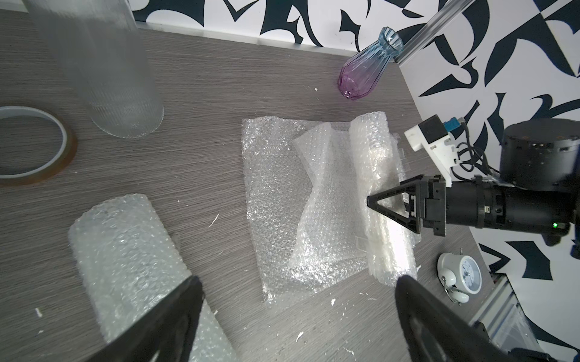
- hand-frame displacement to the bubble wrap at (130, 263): 0.163 m to the left, 0.075 m down and 0.078 m forward
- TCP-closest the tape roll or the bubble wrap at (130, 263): the bubble wrap
